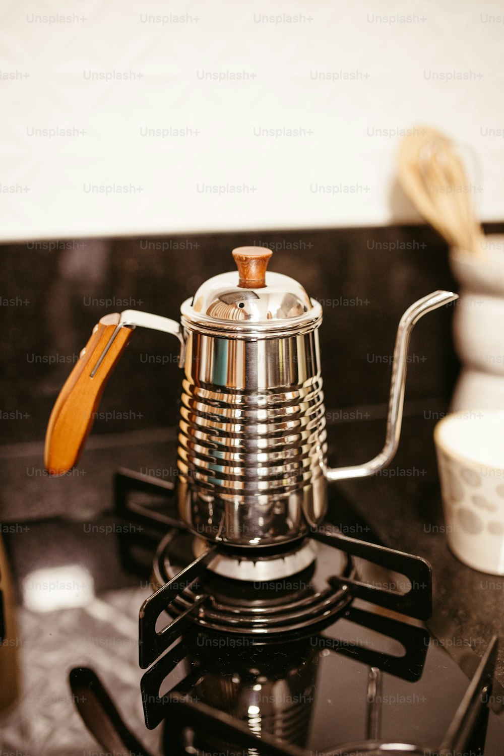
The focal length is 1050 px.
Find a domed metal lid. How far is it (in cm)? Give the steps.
Location: (251, 295)
Opposite edges: (194, 295), (316, 304)
Apparent span = √((316 - 194)² + (304 - 295)²) = 122 px
Actual span ≈ 7.7 cm
Distance = focal length × actual span / apparent span = 1050 × 7.7 / 122 = 66.3 cm
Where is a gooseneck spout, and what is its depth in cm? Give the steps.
Location: (395, 389)
Opposite edges: (360, 477), (434, 291)
Apparent span = √((434 - 360)² + (477 - 291)²) = 200 px
Actual span ≈ 13.4 cm
Distance = focal length × actual span / apparent span = 1050 × 13.4 / 200 = 70.3 cm
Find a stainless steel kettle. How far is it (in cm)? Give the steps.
Location: (239, 404)
Opposite edges: (57, 398), (402, 407)
Apparent span = √((402 - 57)² + (407 - 398)²) = 345 px
Actual span ≈ 22.0 cm
Distance = focal length × actual span / apparent span = 1050 × 22.0 / 345 = 67.0 cm
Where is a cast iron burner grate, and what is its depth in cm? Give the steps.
Location: (255, 597)
Opposite edges: (126, 561), (430, 597)
Apparent span = √((430 - 126)² + (597 - 561)²) = 306 px
Actual span ≈ 20.2 cm
Distance = focal length × actual span / apparent span = 1050 × 20.2 / 306 = 69.3 cm
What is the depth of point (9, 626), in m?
0.682
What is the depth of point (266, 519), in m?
0.671
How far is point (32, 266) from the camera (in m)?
0.838
